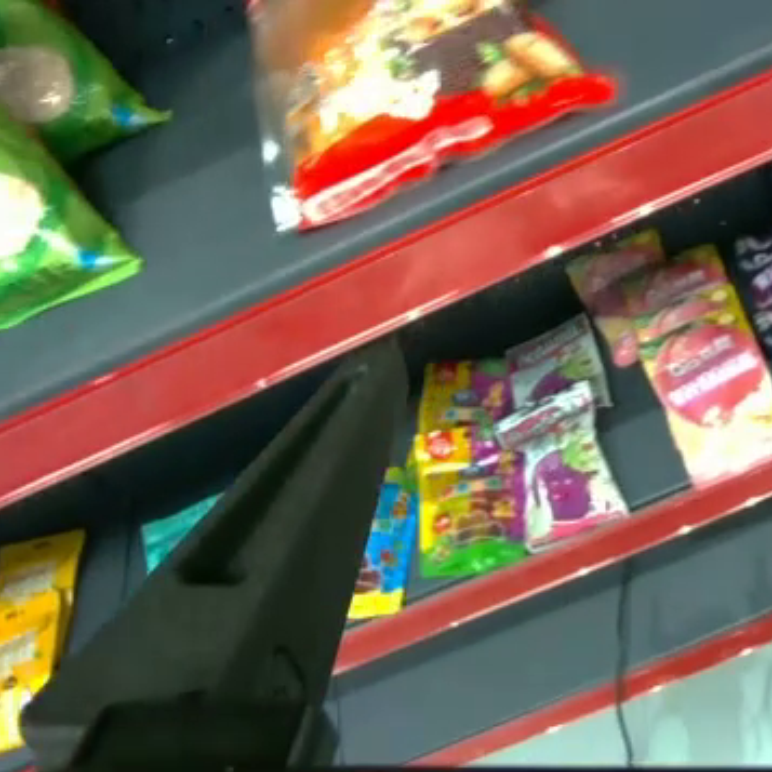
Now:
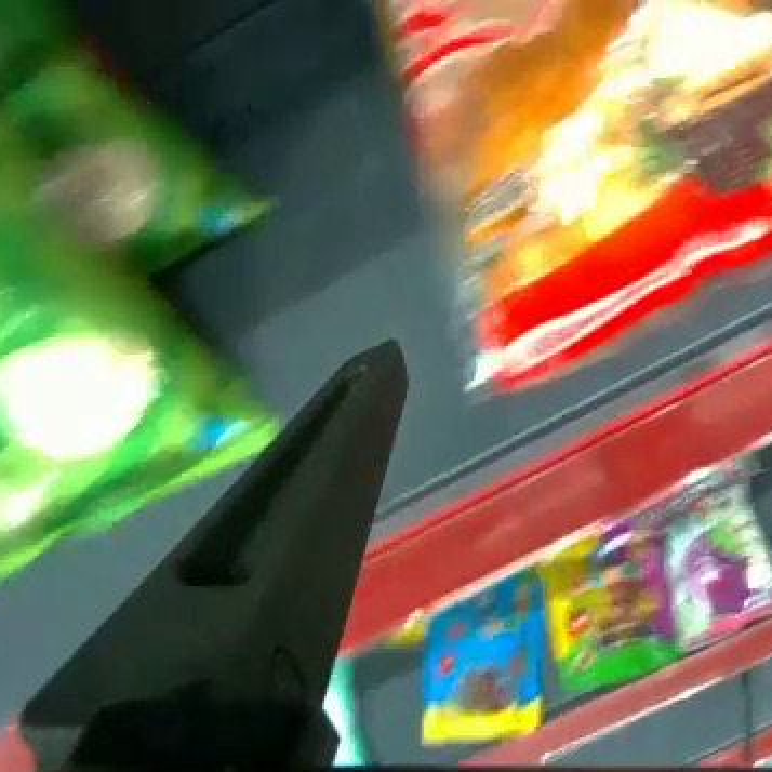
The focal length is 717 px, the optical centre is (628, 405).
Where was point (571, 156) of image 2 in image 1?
[348, 62]
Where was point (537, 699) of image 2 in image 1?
[400, 588]
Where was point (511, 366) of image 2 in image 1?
[306, 218]
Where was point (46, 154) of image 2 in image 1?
out of view
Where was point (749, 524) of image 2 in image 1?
[592, 445]
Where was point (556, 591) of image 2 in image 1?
[428, 497]
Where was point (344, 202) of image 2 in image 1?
[226, 113]
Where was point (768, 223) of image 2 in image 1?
[487, 124]
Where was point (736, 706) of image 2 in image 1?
[610, 644]
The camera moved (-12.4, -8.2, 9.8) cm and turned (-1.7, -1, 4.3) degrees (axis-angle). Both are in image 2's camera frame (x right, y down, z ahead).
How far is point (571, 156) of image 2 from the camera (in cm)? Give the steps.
Match in image 1: (348, 62)
Lens distortion: small
Without the rotation = (348, 62) rotated by (1.7, 1, -4.3) degrees = (333, 60)
Disparity in x = 333 - 571 = -238 px
Pixels from centre = 333 - 628 = -295 px
Depth = (focal length × move right - pixels from centre × move ahead) / disparity = (717 × (-12.4) - (-295) × 9.8) / (-238) = (-8890.8 - (-2891)) / (-238) = -5999.8 / (-238) = 25.2 cm
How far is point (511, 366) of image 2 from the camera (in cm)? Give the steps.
Match in image 1: (306, 218)
Lens distortion: small
Without the rotation = (306, 218) rotated by (1.7, 1, -4.3) degrees = (305, 221)
Disparity in x = 305 - 511 = -206 px
Pixels from centre = 305 - 628 = -323 px
Depth = (focal length × move right - pixels from centre × move ahead) / disparity = (717 × (-12.4) - (-323) × 9.8) / (-206) = (-8890.8 - (-3165.4)) / (-206) = -5725.4 / (-206) = 27.8 cm
